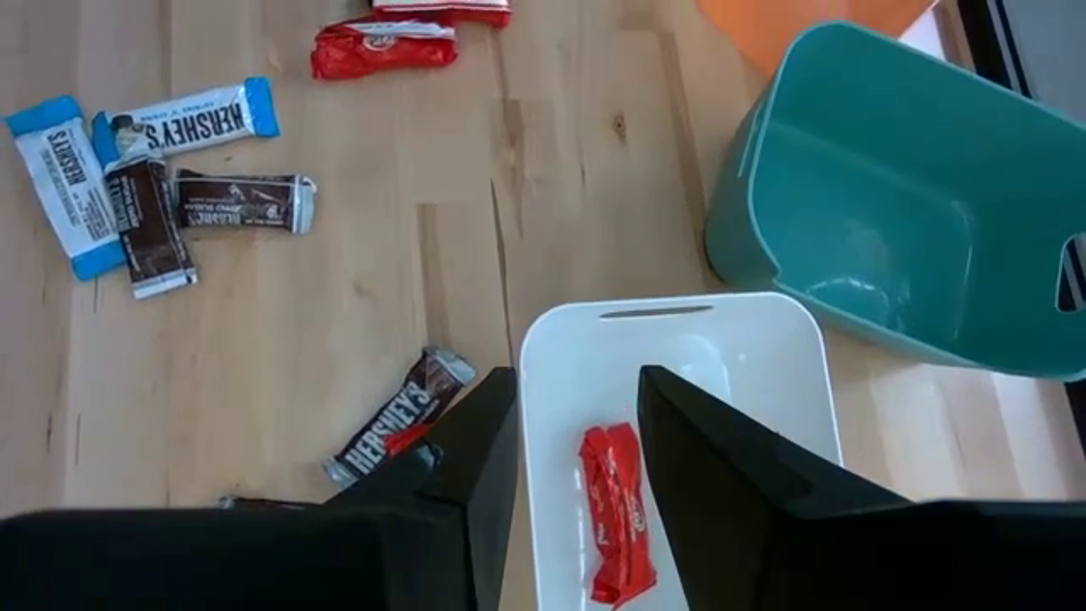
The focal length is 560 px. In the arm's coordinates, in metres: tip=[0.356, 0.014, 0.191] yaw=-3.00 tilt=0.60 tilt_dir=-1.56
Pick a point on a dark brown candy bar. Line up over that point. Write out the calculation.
Dark brown candy bar: at (438, 375)
Where the gripper would land: (524, 420)
Gap right in the picture ≈ -0.046 m
Gap up in the picture ≈ 0.022 m
Picture right, in the arm's axes = (cos(yaw), sin(yaw)) = (cos(-3.00), sin(-3.00)) = (-0.990, -0.141)
Picture up, in the arm's axes = (-sin(yaw), cos(yaw)) = (0.141, -0.990)
Move = gap right · picture right + gap up · picture up = -0.046 · (-0.990, -0.141) + 0.022 · (0.141, -0.990) = (0.049, -0.015) m
New position = tip + move = (0.356, 0.014) + (0.049, -0.015) = (0.405, -0.001) m
Distance to move = √(0.049² + (-0.015)²) = 0.051 m
Lined up already (within 0.02 m)? 0.051 ≥ 0.02, so no
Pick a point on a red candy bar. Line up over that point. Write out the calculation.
Red candy bar: at (623, 579)
Where the gripper would land: (524, 420)
Gap right in the picture ≈ 0.049 m
Gap up in the picture ≈ -0.077 m
Picture right, in the arm's axes = (cos(yaw), sin(yaw)) = (cos(-3.00), sin(-3.00)) = (-0.990, -0.141)
Picture up, in the arm's axes = (-sin(yaw), cos(yaw)) = (0.141, -0.990)
Move = gap right · picture right + gap up · picture up = 0.049 · (-0.990, -0.141) + (-0.077) · (0.141, -0.990) = (-0.059, 0.069) m
New position = tip + move = (0.356, 0.014) + (-0.059, 0.069) = (0.297, 0.083) m
Distance to move = √((-0.059)² + 0.069²) = 0.091 m
Lined up already (within 0.02 m)? 0.091 ≥ 0.02, so no
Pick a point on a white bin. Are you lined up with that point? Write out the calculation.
White bin: at (737, 341)
Where the gripper would land: (524, 420)
Gap right in the picture ≈ 0.115 m
Gap up in the picture ≈ 0.043 m
Picture right, in the arm's axes = (cos(yaw), sin(yaw)) = (cos(-3.00), sin(-3.00)) = (-0.990, -0.141)
Picture up, in the arm's axes = (-sin(yaw), cos(yaw)) = (0.141, -0.990)
Move = gap right · picture right + gap up · picture up = 0.115 · (-0.990, -0.141) + 0.043 · (0.141, -0.990) = (-0.108, -0.059) m
New position = tip + move = (0.356, 0.014) + (-0.108, -0.059) = (0.248, -0.045) m
Distance to move = √((-0.108)² + (-0.059)²) = 0.123 m
Lined up (within 0.02 m)? 0.123 ≥ 0.02, so no
